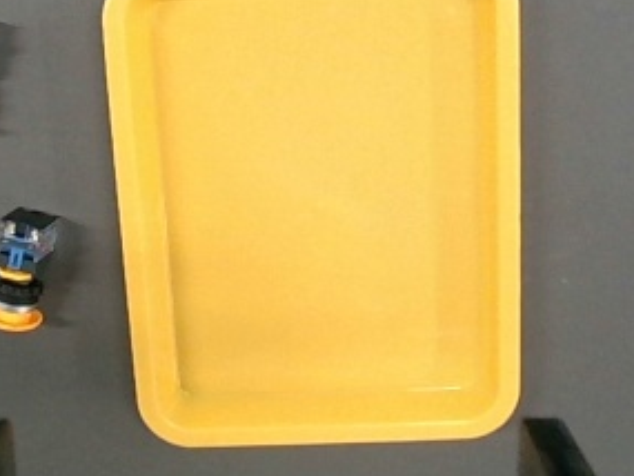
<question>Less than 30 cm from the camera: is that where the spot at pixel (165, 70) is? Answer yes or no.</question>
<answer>No</answer>
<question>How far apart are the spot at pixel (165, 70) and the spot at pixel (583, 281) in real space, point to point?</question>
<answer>Around 32.8 cm</answer>
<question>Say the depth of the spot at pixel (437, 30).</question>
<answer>Around 56.5 cm</answer>
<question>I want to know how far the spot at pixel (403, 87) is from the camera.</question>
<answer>Around 57.7 cm</answer>
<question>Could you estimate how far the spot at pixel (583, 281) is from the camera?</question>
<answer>Around 61.7 cm</answer>
